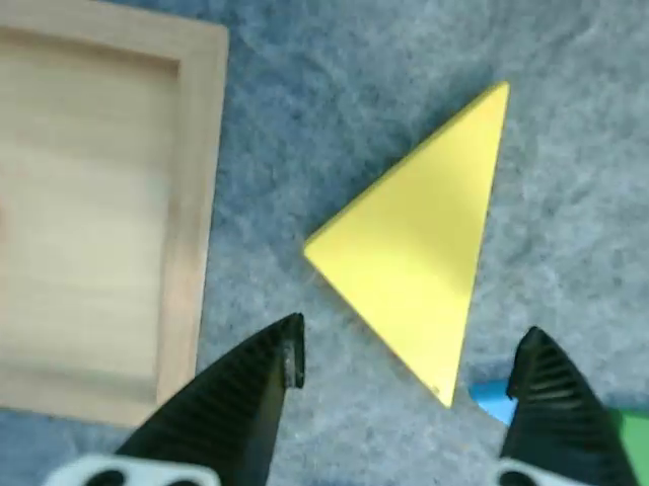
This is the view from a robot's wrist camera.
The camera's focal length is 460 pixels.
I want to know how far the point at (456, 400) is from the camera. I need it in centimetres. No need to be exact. 15
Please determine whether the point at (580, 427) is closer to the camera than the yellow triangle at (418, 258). Yes.
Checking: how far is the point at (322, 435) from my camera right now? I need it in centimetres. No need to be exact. 16
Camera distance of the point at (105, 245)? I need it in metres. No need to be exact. 0.13
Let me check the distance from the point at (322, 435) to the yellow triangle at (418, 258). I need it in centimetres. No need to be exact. 7
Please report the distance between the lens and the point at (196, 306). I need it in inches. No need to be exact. 5
